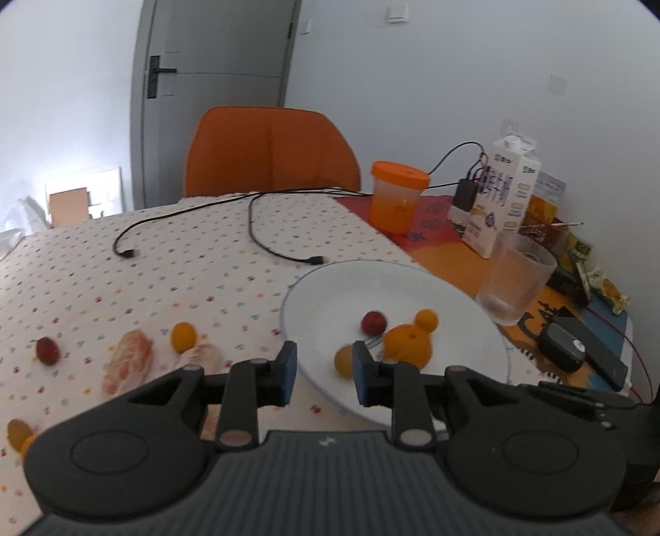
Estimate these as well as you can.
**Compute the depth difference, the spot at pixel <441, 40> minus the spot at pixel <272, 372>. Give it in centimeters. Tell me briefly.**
63.1 cm farther.

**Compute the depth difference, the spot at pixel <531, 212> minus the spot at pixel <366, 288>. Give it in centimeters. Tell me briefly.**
24.3 cm farther.

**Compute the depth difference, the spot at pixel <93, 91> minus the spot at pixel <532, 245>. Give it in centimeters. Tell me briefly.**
63.0 cm farther.

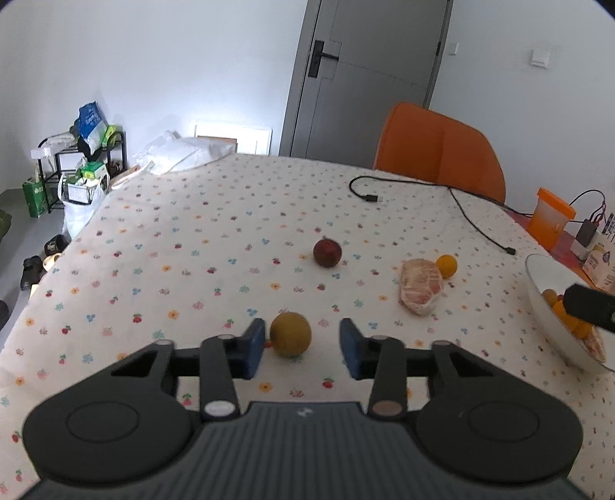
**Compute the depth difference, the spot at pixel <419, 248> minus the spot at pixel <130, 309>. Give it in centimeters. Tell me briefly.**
14.0 cm farther.

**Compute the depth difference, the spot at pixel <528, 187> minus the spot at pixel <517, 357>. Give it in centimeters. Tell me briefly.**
67.8 cm farther.

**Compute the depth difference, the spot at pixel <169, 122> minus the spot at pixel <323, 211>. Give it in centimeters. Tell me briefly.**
110.2 cm farther.

